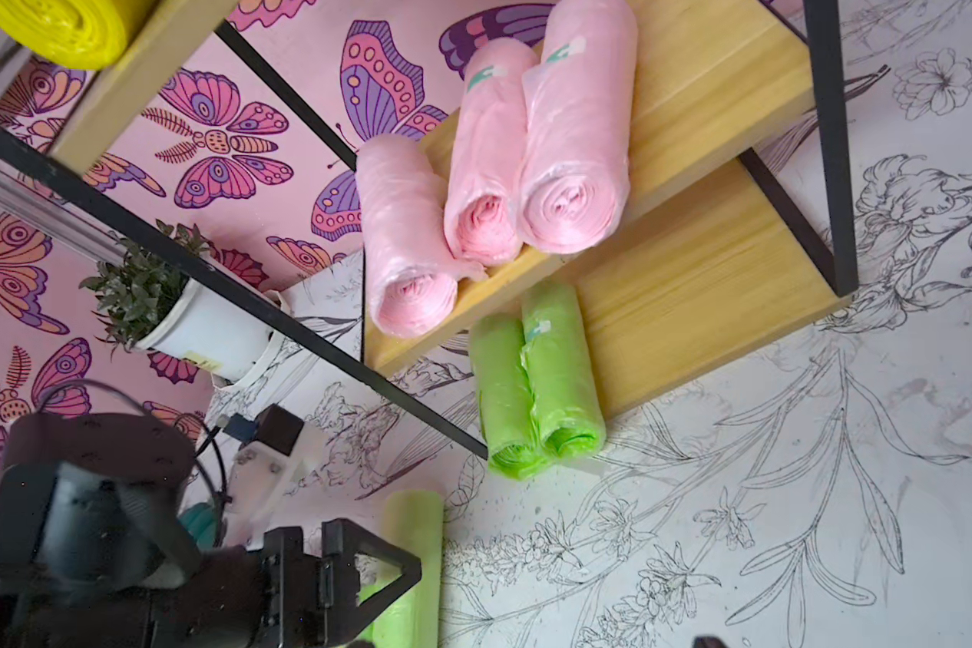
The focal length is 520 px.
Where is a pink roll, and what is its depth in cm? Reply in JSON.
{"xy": [576, 87], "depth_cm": 25.2}
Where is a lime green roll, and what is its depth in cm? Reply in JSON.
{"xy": [505, 398], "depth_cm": 40.9}
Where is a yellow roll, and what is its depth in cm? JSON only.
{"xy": [64, 4], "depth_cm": 19.5}
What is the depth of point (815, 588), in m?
0.302
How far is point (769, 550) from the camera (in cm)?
32.3
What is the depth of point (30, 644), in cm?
22.9
